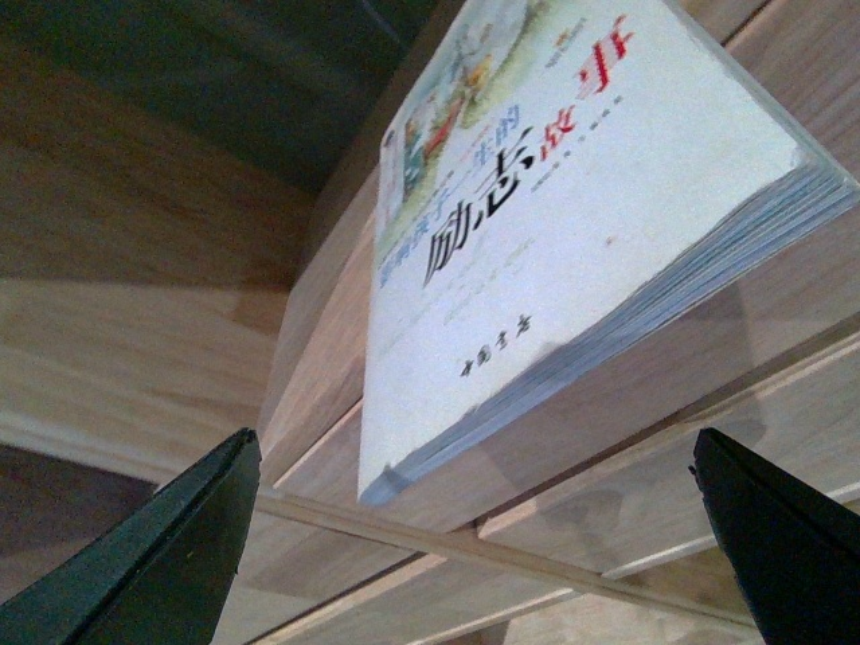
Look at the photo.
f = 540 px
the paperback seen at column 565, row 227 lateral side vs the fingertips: right
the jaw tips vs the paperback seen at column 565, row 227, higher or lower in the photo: lower
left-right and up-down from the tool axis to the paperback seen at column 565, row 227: right by 2.2 cm, up by 2.9 cm
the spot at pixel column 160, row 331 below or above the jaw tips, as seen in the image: above
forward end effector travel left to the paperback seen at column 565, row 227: 4.0 cm
